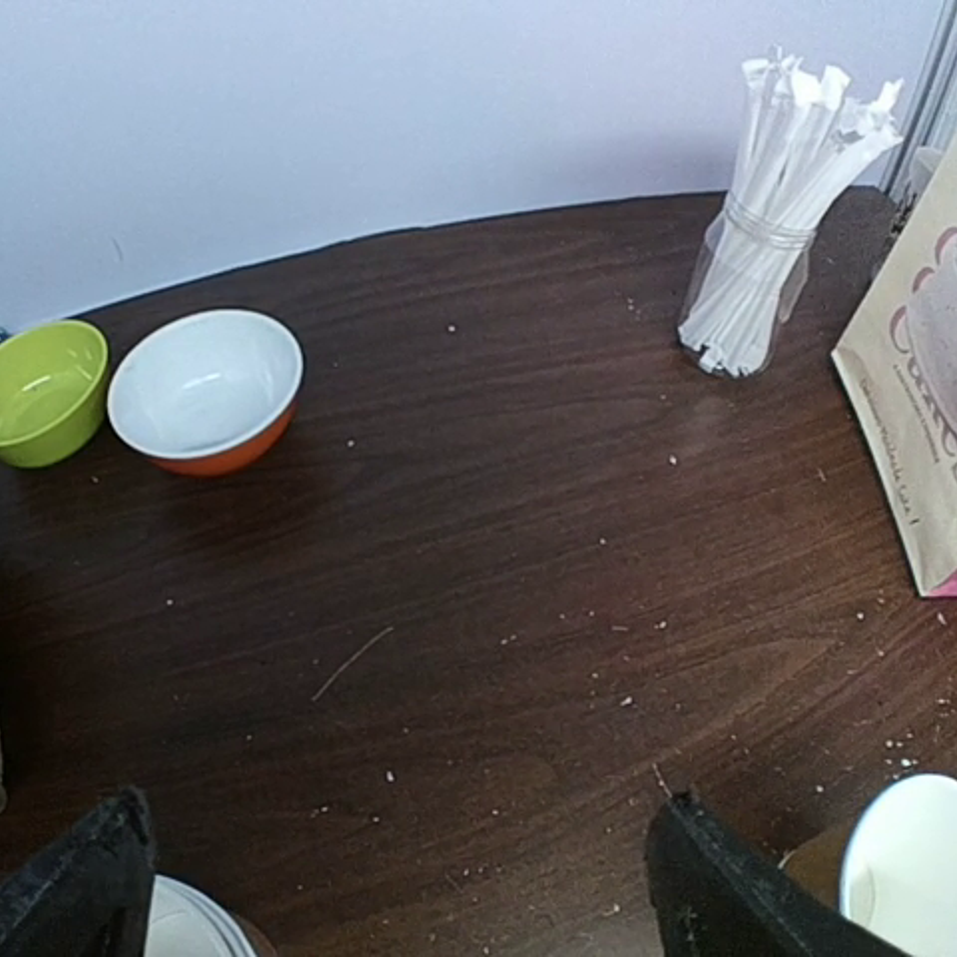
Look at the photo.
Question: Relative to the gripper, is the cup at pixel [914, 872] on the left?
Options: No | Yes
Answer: No

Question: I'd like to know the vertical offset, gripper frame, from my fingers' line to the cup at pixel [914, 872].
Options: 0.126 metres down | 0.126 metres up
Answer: 0.126 metres down

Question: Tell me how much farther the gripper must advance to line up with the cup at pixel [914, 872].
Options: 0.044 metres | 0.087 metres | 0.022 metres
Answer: 0.044 metres

